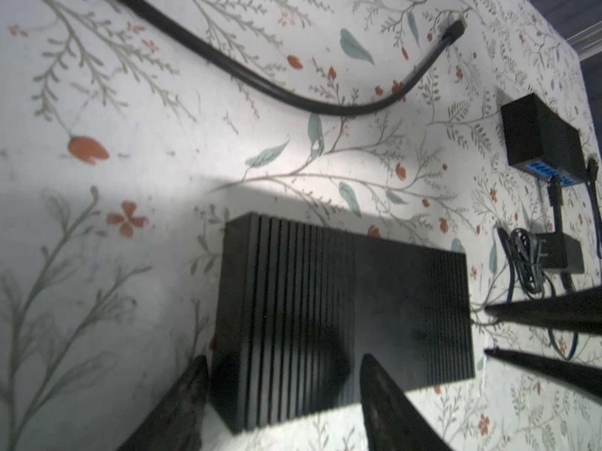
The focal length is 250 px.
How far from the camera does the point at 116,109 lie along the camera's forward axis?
0.300 ft

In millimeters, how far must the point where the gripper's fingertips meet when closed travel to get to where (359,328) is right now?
36

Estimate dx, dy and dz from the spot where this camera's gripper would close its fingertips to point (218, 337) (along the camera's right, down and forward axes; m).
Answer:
(-0.024, -0.011, 0.002)

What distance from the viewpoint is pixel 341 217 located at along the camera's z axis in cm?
14.7

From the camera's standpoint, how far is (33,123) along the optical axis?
78 mm

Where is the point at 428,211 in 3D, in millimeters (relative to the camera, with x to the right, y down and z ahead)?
(93, -10, 195)

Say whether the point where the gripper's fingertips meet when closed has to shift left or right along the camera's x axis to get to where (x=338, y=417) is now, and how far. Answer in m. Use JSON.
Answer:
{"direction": "right", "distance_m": 0.026}

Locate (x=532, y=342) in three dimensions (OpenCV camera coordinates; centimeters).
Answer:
(22.0, 10.4, 25.8)

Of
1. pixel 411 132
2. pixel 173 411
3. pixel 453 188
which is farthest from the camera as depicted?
pixel 453 188

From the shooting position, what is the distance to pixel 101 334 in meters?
0.080

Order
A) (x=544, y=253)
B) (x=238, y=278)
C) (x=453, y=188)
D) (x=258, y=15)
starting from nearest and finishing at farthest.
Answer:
(x=238, y=278) < (x=258, y=15) < (x=453, y=188) < (x=544, y=253)

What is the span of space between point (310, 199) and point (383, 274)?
50 mm

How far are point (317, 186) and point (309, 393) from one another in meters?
0.091

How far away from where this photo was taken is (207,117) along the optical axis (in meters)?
0.111

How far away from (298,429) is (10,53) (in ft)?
0.566

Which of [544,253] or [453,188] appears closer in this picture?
[453,188]

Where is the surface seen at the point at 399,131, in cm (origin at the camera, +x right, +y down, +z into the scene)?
(7.0, -6.4, 18.9)

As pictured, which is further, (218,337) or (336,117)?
(336,117)

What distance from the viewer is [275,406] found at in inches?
3.23

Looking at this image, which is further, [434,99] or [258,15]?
[434,99]

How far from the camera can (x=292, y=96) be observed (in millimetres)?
131

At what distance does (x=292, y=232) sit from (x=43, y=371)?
0.088 metres

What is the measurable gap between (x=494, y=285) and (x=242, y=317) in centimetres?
24.2

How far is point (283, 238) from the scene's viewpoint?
0.093 m

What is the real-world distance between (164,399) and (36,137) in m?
0.089

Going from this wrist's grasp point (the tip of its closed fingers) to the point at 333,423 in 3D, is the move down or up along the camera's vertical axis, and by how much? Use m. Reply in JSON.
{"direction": "down", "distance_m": 0.039}

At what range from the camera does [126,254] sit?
87mm
